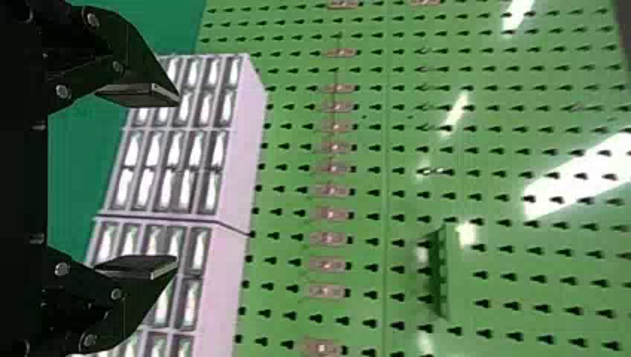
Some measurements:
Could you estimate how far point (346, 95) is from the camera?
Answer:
74.1 cm
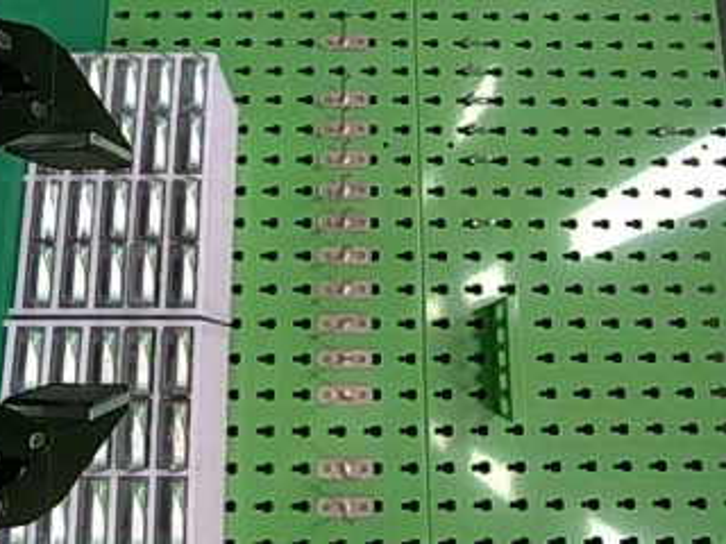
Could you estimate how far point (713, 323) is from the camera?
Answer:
74.6 cm
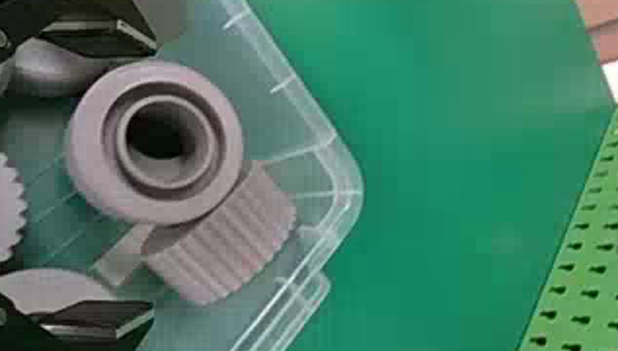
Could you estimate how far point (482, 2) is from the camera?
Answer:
66.7 cm
